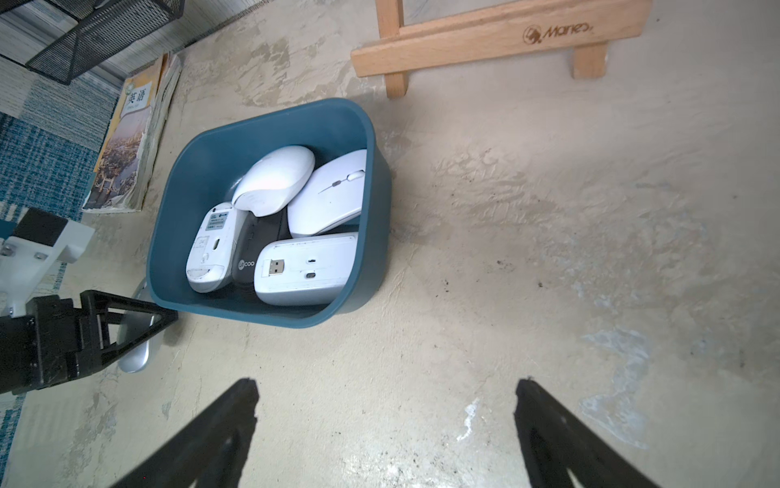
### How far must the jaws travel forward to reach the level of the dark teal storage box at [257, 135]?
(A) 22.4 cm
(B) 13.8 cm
A

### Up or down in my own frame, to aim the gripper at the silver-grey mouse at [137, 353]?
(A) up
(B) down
B

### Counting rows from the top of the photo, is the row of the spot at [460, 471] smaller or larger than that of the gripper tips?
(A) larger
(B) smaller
A

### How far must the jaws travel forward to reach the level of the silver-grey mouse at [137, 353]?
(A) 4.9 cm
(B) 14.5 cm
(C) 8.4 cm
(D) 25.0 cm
B

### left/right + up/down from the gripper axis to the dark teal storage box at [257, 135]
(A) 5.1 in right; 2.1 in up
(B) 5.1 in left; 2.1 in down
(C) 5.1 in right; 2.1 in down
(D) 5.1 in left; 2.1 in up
D

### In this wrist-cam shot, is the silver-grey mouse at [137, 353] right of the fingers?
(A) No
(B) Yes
A

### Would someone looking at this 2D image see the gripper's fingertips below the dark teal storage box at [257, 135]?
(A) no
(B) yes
B

